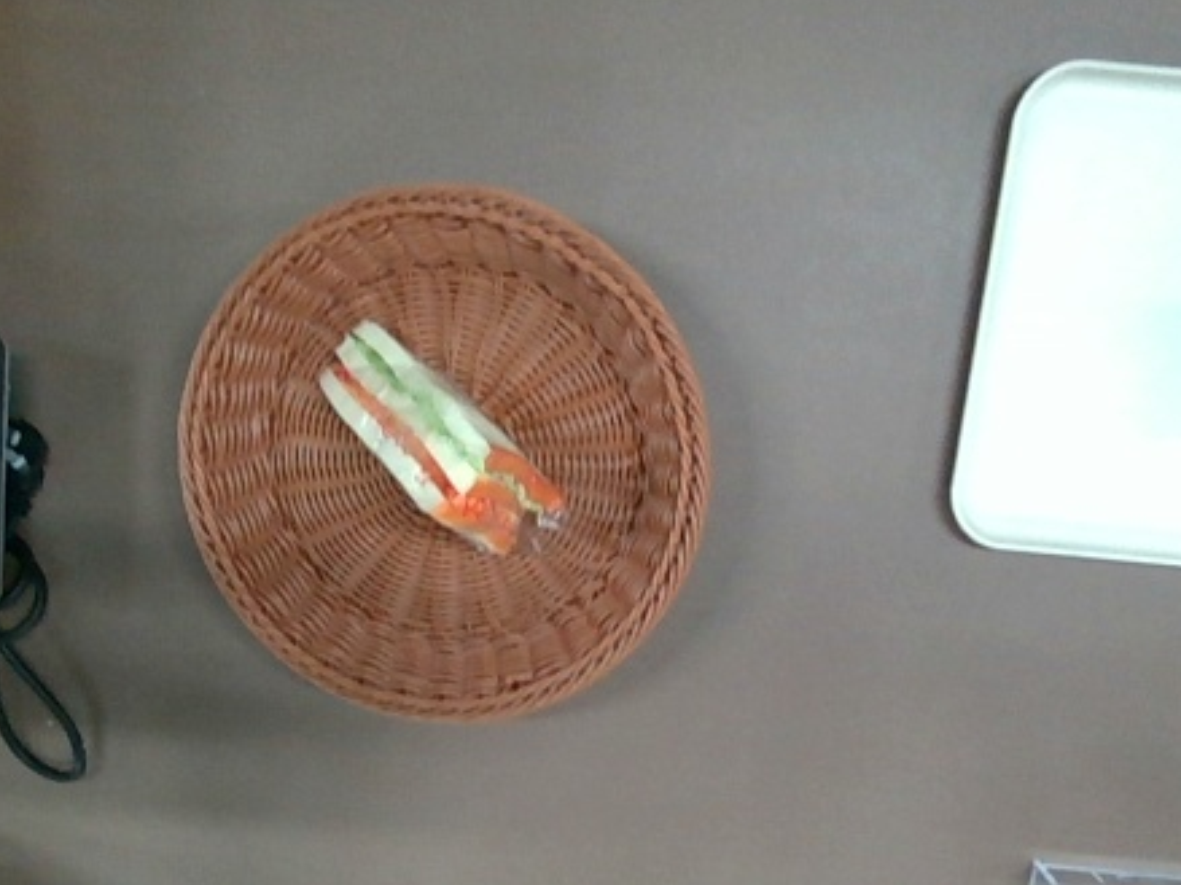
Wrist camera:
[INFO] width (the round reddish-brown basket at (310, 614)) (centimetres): 29.2
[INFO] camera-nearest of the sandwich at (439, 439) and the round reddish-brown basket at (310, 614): sandwich
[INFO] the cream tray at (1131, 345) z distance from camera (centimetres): 59.5
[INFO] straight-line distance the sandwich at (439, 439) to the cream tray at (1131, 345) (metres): 0.397
